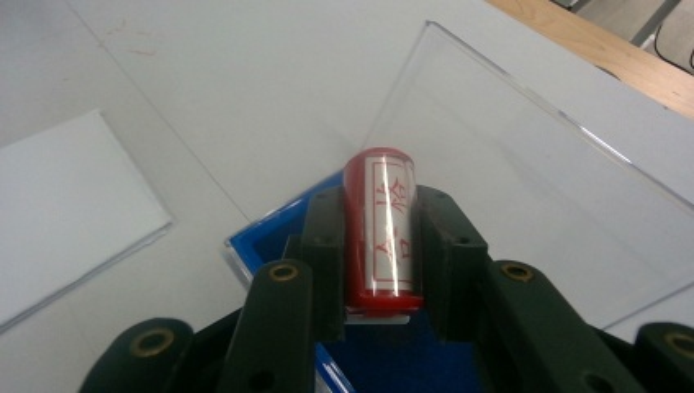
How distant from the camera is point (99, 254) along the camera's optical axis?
180 millimetres

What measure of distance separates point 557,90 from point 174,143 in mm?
285

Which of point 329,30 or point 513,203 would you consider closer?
point 513,203

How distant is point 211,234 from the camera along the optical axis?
193 mm

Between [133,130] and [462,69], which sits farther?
[133,130]

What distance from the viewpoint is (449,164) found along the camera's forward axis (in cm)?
20.9

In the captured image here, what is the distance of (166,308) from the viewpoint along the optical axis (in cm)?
17.1

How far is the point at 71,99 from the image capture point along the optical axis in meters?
0.238

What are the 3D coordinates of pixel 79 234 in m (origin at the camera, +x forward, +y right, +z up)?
(0.185, -0.140, -0.020)

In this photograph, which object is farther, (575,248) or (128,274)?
(575,248)

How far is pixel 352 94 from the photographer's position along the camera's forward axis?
0.258 metres

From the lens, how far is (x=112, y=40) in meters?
0.272

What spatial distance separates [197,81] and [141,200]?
102 mm

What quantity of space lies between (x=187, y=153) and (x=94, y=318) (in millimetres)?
102

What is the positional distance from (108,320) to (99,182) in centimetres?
8.1

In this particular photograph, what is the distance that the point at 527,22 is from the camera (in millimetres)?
355

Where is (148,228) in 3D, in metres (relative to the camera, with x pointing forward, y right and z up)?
(0.189, -0.106, -0.017)
